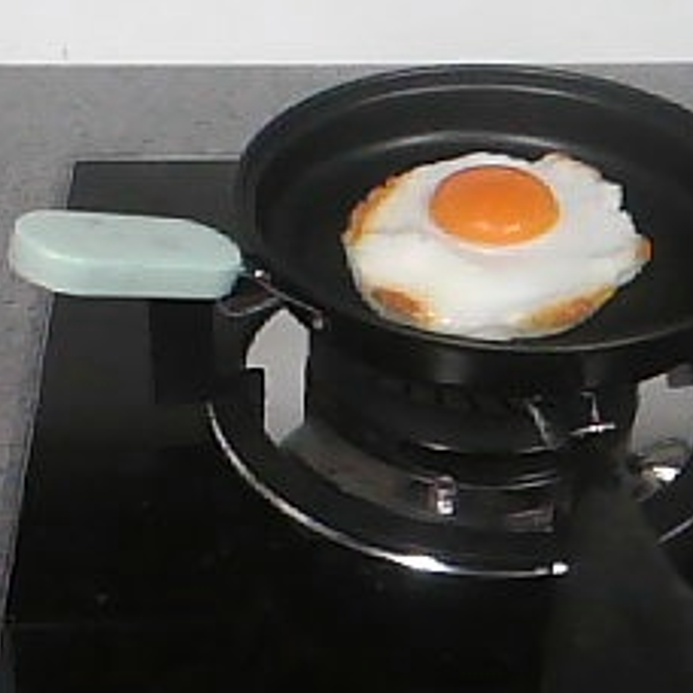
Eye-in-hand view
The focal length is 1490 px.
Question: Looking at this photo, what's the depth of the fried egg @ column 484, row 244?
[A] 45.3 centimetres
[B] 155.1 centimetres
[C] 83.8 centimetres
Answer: [A]

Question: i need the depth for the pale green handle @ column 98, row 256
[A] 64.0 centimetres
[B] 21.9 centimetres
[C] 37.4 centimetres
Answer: [C]

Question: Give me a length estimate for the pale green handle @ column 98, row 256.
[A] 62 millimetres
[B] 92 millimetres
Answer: [A]

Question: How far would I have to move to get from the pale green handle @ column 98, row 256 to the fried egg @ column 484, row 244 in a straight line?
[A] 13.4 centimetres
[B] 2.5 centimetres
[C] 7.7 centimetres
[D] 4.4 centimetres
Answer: [A]

